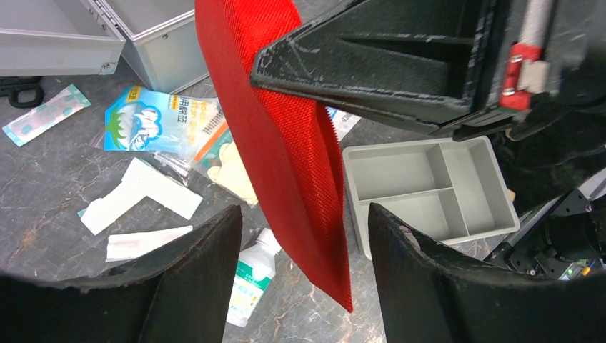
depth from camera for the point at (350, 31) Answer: 11.7 cm.
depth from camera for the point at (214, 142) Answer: 37.9 cm.
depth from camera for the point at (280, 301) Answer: 35.6 cm.
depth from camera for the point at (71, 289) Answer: 4.1 cm.
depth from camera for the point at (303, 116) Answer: 12.5 cm.
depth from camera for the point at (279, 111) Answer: 12.6 cm.
